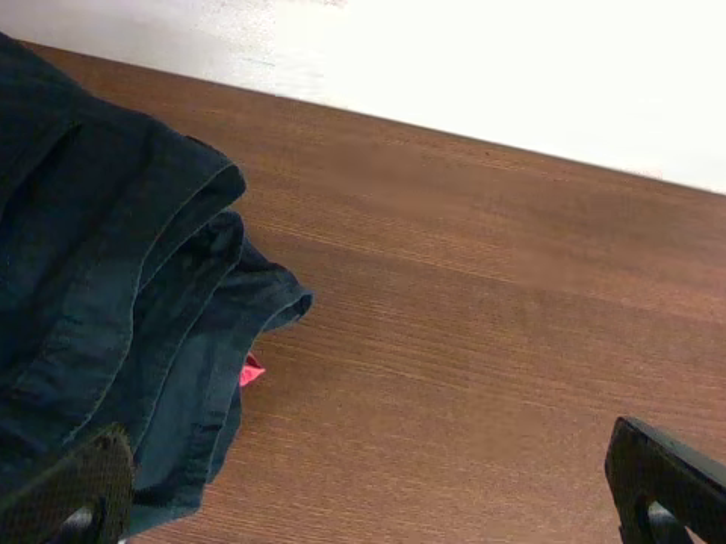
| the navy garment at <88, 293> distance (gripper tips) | 19 centimeters |
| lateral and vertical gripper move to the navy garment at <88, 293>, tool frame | left by 14 centimeters / down by 4 centimeters |
